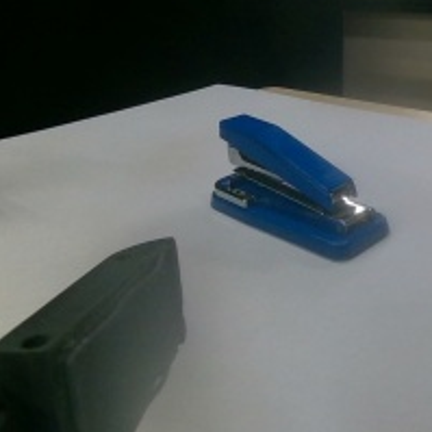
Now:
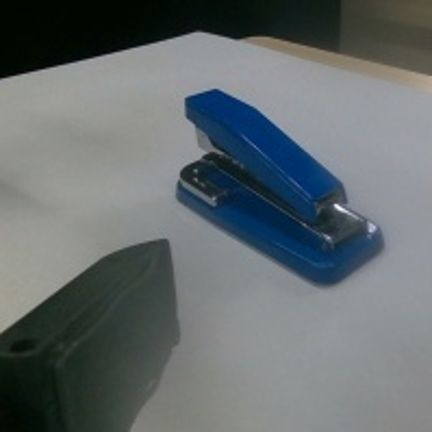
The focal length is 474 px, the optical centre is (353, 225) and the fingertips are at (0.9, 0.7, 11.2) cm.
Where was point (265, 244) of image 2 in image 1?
[289, 232]
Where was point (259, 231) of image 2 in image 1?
[284, 223]
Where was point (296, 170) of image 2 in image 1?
[314, 170]
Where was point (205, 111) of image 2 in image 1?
[236, 130]
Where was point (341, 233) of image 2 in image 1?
[354, 218]
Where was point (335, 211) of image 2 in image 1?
[347, 205]
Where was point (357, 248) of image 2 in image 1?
[368, 230]
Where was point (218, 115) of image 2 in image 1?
[248, 132]
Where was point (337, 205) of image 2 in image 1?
[349, 199]
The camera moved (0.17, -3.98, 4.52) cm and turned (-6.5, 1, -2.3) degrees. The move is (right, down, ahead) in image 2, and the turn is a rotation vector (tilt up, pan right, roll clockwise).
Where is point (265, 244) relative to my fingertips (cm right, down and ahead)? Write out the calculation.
Same point in image 1: (289, 232)
Lens distortion: small
Corrected for the turn = (289, 232) rotated by (6.5, -1, 2.3) degrees = (281, 175)
Shift in y = 175 − 244 = -69 px
Pixels from centre = 175 − 225 = -50 px
Depth = (focal length × move down − pixels from centre × move ahead) / shift = (474 × (-3.98) − (-50) × 4.52) / (-69) = (-1886.52 − (-226)) / (-69) = -1660.52 / (-69) = 24.1 cm
Right of the camera = (x − centre x) × depth / focal length = (265 − 353) × 24.1 / 474 = -4.5 cm
Down from the camera = (y − centre y) × depth / focal length = (244 − 225) × 24.1 / 474 = 1.0 cm
Offset = (right, down, depth) − fingertips = (-4.5, 1.0, 24.1) − (0.9, 0.7, 11.2) = (-5.4, 0.3, 12.9) cm
Between the fingers? no
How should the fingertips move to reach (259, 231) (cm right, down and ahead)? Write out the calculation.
Same point in image 1: (284, 223)
Lens distortion: small
Corrected for the turn = (284, 223) rotated by (6.5, -1, 2.3) degrees = (276, 166)
Shift in y = 166 − 231 = -65 px
Pixels from centre = 166 − 225 = -59 px
Depth = (focal length × move down − pixels from centre × move ahead) / shift = (474 × (-3.98) − (-59) × 4.52) / (-65) = (-1886.52 − (-266.68)) / (-65) = -1619.84 / (-65) = 24.9 cm
Right of the camera = (x − centre x) × depth / focal length = (259 − 353) × 24.9 / 474 = -4.9 cm
Down from the camera = (y − centre y) × depth / focal length = (231 − 225) × 24.9 / 474 = 0.3 cm
Offset = (right, down, depth) − fingertips = (-4.9, 0.3, 24.9) − (0.9, 0.7, 11.2) = (-5.8, -0.4, 13.7) cm
Between the fingers? no
